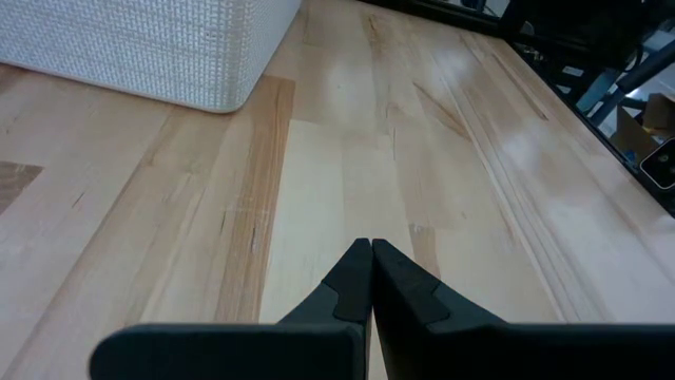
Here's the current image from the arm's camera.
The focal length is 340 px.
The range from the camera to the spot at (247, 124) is twenty-eight centimetres.
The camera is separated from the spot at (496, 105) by forty-four centimetres.
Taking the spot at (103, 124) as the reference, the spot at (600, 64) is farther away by forty-seven centimetres.
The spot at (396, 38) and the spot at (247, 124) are thirty-four centimetres apart.
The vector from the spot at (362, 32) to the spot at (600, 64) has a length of fifty-six centimetres.
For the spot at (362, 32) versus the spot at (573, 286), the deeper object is the spot at (362, 32).
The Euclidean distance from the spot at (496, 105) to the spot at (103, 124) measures forty-two centimetres.
